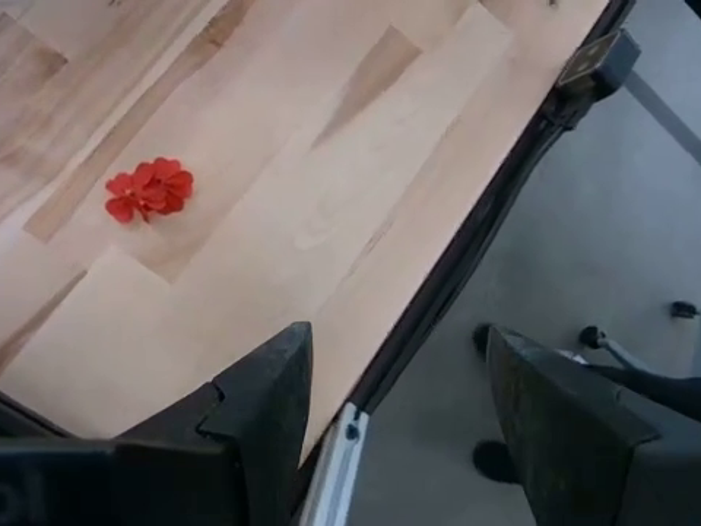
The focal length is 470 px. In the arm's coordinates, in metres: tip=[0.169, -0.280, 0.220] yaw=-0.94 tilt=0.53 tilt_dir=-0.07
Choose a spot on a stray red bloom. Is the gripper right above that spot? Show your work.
Stray red bloom: at (154, 189)
Spot straight below the gripper: (265, 310)
Gap right in the image ≈ -0.070 m
Gap up in the image ≈ 0.077 m
Image right, in the arm's axes = (cos(yaw), sin(yaw)) = (cos(-0.94), sin(-0.94)) = (0.590, -0.808)
Image up, in the arm's axes = (-sin(yaw), cos(yaw)) = (0.808, 0.590)
Move = gap right * image right + gap up * image up = -0.070 * (0.590, -0.808) + 0.077 * (0.808, 0.590) = (0.021, 0.102) m
New position = tip + move = (0.169, -0.280) + (0.021, 0.102) = (0.190, -0.178) m
Length of the move = sqrt(0.021^2 + 0.102^2) = 0.104 m
Lined up (within 0.02 m)? 0.104 >= 0.02, so no
